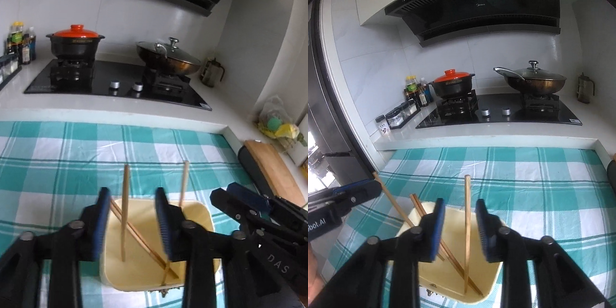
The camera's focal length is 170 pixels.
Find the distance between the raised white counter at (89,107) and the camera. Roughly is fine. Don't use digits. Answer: forty-seven centimetres
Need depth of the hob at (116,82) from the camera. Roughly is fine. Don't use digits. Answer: fifty-six centimetres
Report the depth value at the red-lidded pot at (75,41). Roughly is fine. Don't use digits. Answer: forty-seven centimetres
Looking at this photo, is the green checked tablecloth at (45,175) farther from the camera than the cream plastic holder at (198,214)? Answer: yes
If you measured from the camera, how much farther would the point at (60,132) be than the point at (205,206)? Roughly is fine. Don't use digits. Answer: seventeen centimetres
